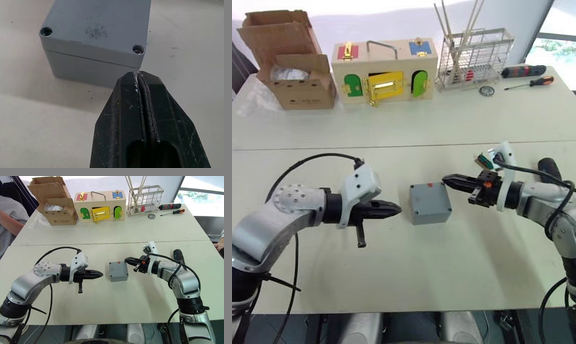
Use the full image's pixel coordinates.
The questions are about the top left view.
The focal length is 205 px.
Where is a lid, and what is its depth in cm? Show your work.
Pixel: (98, 15)
Endpoints: (51, 8), (147, 26)
Size in the image = sqrt((147 - 51)^2 + (26 - 8)^2) = 98 px
Physical size: about 7.0 cm
Distance from the camera = focal length * physical size / size in the image = 205 * 7.0 / 98 = 14.6 cm
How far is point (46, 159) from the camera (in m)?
0.142
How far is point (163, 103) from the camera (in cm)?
6.8
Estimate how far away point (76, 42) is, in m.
0.134
